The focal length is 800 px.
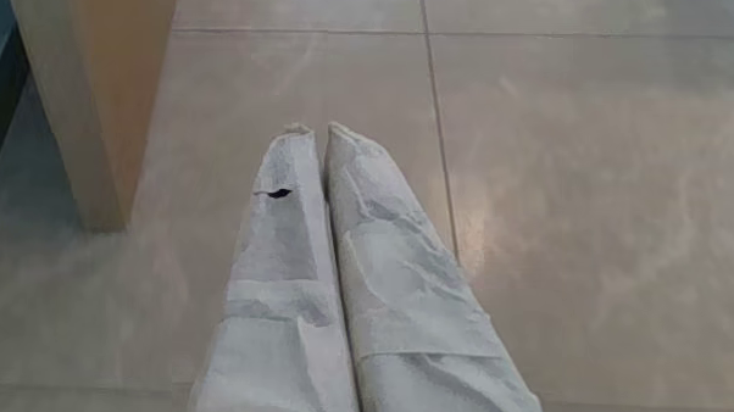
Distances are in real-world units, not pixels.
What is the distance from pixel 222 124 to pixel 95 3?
1.134 feet

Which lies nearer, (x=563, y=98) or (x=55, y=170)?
(x=55, y=170)

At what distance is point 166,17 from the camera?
1190mm

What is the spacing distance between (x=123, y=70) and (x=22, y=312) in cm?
30.7

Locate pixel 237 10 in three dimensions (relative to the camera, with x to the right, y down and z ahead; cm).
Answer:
(-21.3, -31.7, 128.1)

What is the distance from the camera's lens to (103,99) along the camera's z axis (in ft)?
2.70

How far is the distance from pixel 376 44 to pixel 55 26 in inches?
24.00

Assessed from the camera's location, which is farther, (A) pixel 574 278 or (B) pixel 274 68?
(B) pixel 274 68

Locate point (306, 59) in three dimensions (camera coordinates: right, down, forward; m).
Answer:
(-0.095, -0.222, 1.212)

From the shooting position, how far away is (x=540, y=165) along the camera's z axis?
1.10 meters

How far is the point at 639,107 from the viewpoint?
119.0cm

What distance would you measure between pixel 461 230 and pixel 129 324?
416 millimetres

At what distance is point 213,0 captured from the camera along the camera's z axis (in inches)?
50.86

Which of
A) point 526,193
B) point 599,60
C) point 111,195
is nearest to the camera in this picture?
point 111,195

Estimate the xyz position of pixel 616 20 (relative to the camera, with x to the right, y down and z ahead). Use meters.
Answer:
(0.385, -0.293, 1.324)

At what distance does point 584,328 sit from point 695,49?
1.875ft

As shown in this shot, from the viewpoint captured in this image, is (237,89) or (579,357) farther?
(237,89)

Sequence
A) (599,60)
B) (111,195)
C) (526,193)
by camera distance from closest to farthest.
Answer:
(111,195) → (526,193) → (599,60)

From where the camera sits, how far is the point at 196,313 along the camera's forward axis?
0.90 meters

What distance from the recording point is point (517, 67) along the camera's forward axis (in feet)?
4.04

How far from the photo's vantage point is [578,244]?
1.02m

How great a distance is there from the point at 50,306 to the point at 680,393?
0.70m

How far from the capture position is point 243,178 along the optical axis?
3.416 ft
